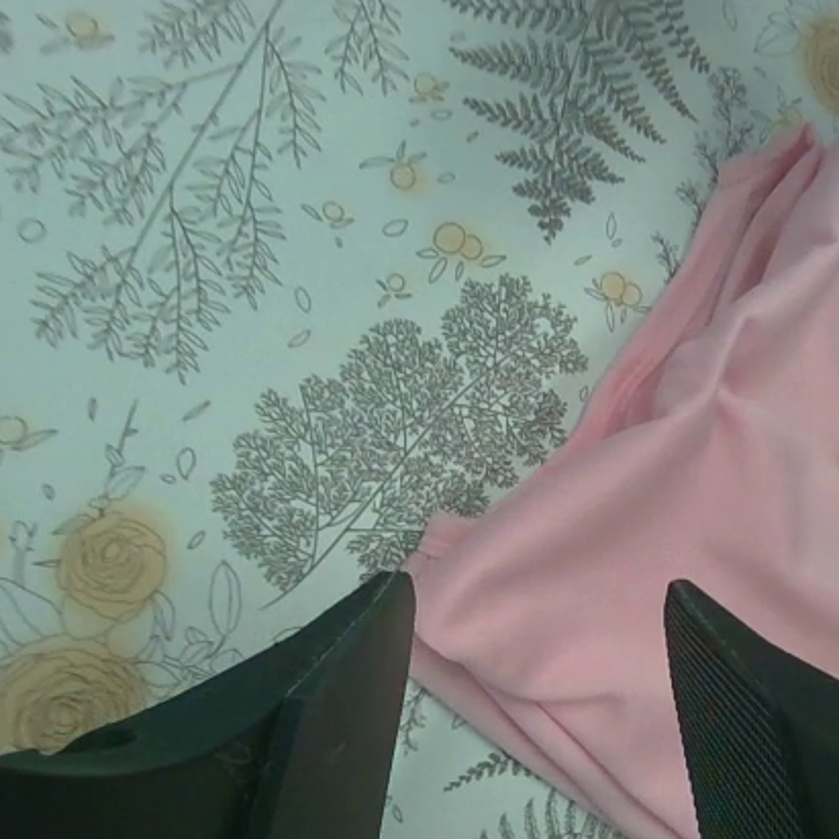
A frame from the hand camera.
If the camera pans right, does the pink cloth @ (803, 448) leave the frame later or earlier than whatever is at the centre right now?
Later.
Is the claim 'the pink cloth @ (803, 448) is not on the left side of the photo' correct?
Yes.
